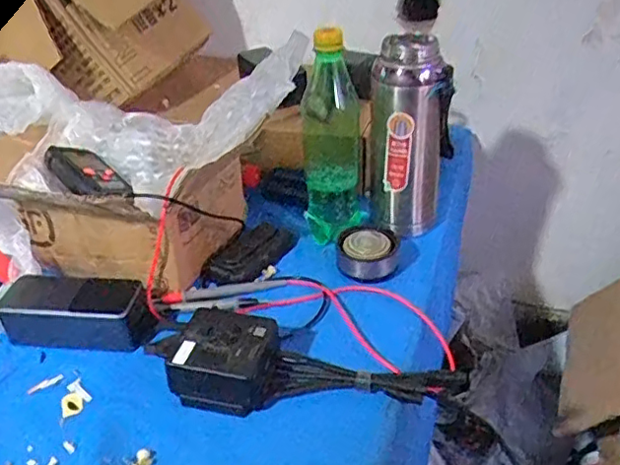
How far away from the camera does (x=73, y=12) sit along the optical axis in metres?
0.75

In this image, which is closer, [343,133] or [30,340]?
[30,340]

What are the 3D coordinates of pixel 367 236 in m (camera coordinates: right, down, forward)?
(0.062, 0.005, 0.661)

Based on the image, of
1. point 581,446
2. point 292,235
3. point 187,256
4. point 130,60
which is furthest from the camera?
point 581,446

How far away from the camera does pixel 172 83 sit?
3.248 feet

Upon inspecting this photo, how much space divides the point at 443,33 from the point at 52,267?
66.0cm

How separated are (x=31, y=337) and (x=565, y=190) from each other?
82.9 cm

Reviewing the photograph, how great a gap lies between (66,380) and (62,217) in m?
0.17

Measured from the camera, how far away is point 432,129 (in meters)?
0.64

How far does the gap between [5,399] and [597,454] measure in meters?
0.90

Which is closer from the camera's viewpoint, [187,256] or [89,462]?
[89,462]

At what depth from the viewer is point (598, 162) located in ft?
2.91

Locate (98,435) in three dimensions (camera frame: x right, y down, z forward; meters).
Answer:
(-0.171, 0.164, 0.489)

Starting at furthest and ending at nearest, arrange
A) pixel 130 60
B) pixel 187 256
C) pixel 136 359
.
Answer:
1. pixel 130 60
2. pixel 187 256
3. pixel 136 359

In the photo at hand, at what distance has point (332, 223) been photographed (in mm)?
701

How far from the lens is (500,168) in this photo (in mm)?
1003

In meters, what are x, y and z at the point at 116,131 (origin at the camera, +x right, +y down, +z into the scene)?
(-0.233, -0.122, 0.732)

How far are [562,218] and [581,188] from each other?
4.96 inches

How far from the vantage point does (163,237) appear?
589mm

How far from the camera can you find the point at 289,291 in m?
0.62

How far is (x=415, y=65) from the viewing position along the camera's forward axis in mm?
633

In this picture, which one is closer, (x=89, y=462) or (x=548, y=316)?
(x=89, y=462)

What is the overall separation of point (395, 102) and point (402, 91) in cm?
1.4
